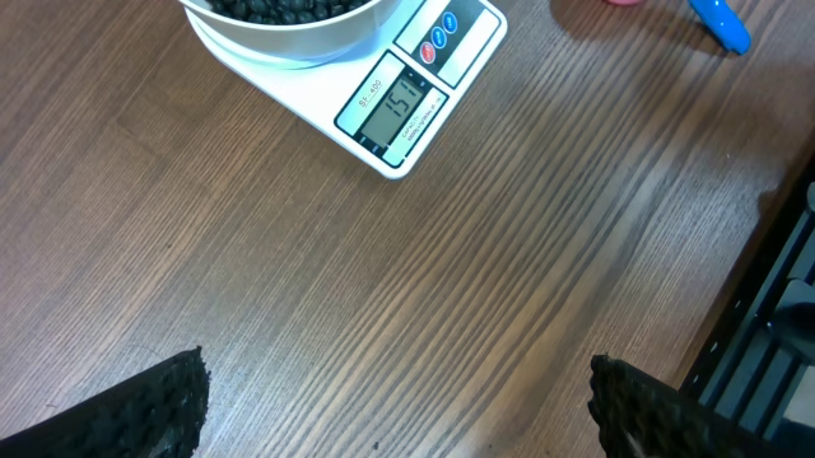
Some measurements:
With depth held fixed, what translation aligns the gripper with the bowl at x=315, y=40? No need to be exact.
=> Left 5 cm, then up 7 cm.
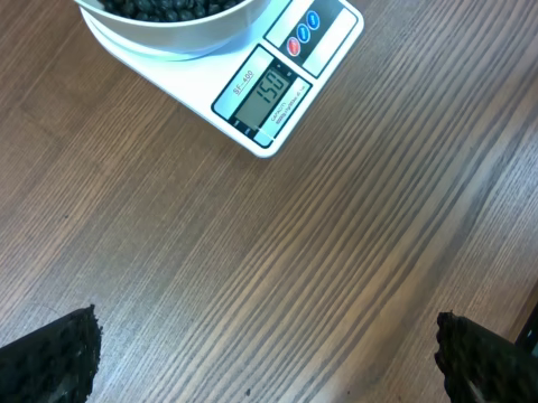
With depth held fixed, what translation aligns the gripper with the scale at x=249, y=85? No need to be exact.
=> Left 2 cm, then up 3 cm.
